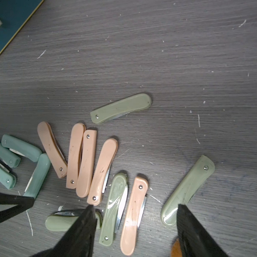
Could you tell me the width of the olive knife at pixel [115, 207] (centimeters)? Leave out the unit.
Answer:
2.8
